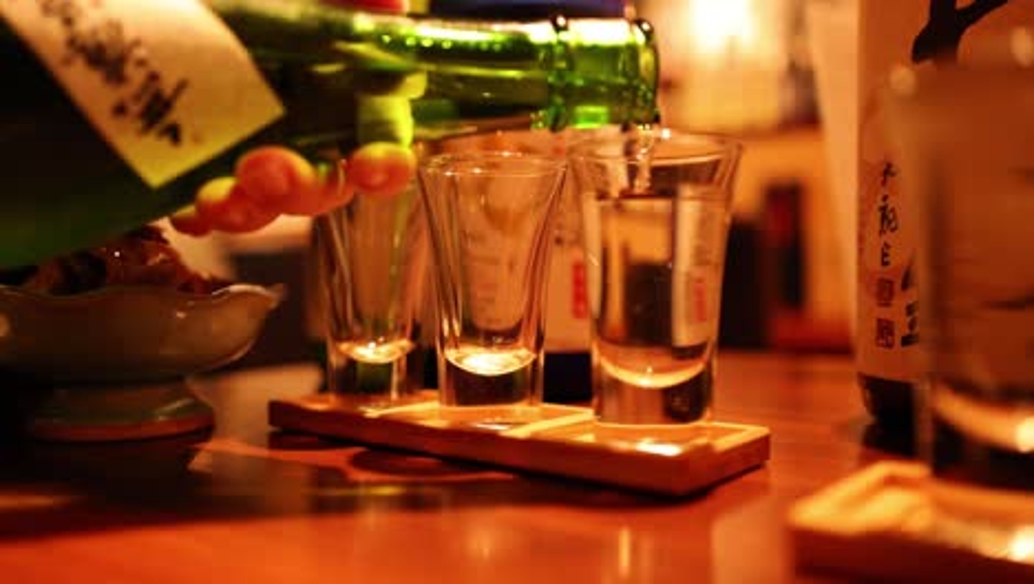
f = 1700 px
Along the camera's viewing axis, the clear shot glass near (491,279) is 56.2 centimeters out.
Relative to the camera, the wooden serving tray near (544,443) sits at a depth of 52.8 centimeters.
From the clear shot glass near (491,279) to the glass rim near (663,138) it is 7.5 centimeters.
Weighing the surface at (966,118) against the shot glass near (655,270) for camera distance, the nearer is the surface at (966,118).
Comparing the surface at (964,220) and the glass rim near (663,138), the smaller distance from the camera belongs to the surface at (964,220).
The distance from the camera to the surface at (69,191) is 56.7 centimeters.
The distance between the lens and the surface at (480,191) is 56.0 centimeters.
